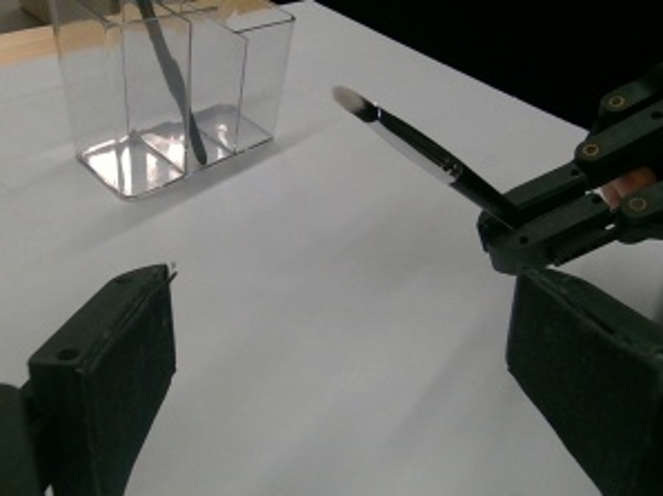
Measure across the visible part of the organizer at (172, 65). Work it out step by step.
Real size ≈ 13.1 cm
Edge pixels: (67, 98), (279, 98)
Size in the image = 279 - 67 = 212 px
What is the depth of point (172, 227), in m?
0.27
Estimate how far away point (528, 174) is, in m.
0.38
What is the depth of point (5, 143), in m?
0.30
